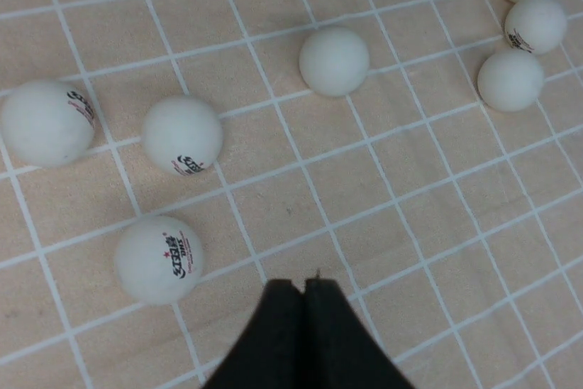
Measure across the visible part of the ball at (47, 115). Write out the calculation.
Physical span ~ 3.9 cm
Edge pixels: (47, 79), (47, 166)
Span in the image = 166 - 79 = 87 px
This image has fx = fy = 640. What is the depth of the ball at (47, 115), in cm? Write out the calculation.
Depth = focal length * physical span / span in the image = 640 * 3.9 / 87 = 28.7 cm
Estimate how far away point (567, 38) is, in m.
0.490
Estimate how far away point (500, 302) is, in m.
0.390
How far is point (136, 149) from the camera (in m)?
0.331
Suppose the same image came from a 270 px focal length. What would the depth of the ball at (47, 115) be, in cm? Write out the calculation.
Depth = focal length * physical span / span in the image = 270 * 3.9 / 87 = 12.1 cm
